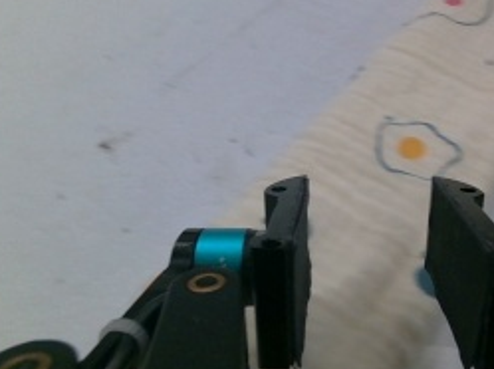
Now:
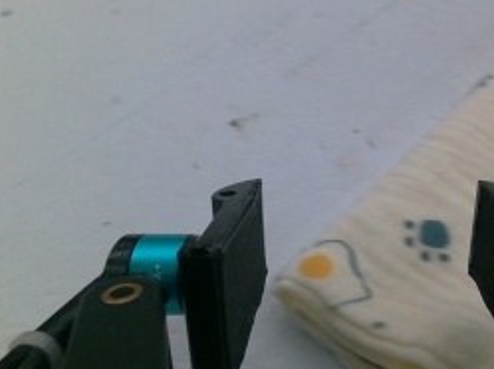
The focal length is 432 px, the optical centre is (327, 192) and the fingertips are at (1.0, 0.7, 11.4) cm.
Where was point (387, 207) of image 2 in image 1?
[252, 213]
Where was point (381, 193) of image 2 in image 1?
[250, 200]
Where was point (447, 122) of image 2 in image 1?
[315, 118]
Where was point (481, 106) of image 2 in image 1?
[348, 97]
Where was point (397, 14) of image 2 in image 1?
[280, 14]
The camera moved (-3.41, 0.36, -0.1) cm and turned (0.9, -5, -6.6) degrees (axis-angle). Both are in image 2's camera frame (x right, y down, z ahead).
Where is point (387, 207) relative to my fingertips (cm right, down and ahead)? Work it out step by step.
In image 1: (252, 213)
Lens distortion: small
Without the rotation = (252, 213) rotated by (-0.9, 5, 6.6) degrees = (288, 213)
Parallax in x = 288 − 387 = -99 px
Pixels from centre = 288 − 327 = -39 px
Depth = (focal length × move right − pixels from centre × move ahead) ÷ parallax = (432 × (-3.41) − (-39) × (-0.1)) ÷ (-99) = (-1473.12 − 3.9) ÷ (-99) = -1477.02 ÷ (-99) = 14.9 cm
Right of the camera = (x − centre x) × depth ÷ focal length = (387 − 327) × 14.9 ÷ 432 = 2.1 cm
Down from the camera = (y − centre y) × depth ÷ focal length = (207 − 192) × 14.9 ÷ 432 = 0.5 cm
From the fingertips = (right, down, depth) − fingertips = (2.1, 0.5, 14.9) − (1.0, 0.7, 11.4) = (1.1, -0.2, 3.5) cm
Is that point where the fingertips would close? no
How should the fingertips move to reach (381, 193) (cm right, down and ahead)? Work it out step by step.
In image 1: (250, 200)
Lens distortion: small
Without the rotation = (250, 200) rotated by (-0.9, 5, 6.6) degrees = (288, 200)
Parallax in x = 288 − 381 = -93 px
Pixels from centre = 288 − 327 = -39 px
Depth = (focal length × move right − pixels from centre × move ahead) ÷ parallax = (432 × (-3.41) − (-39) × (-0.1)) ÷ (-93) = (-1473.12 − 3.9) ÷ (-93) = -1477.02 ÷ (-93) = 15.9 cm
Right of the camera = (x − centre x) × depth ÷ focal length = (381 − 327) × 15.9 ÷ 432 = 2.0 cm
Down from the camera = (y − centre y) × depth ÷ focal length = (193 − 192) × 15.9 ÷ 432 = 0.0 cm
From the fingertips = (right, down, depth) − fingertips = (2.0, 0.0, 15.9) − (1.0, 0.7, 11.4) = (1.0, -0.7, 4.5) cm
Is that point where the fingertips would close? no
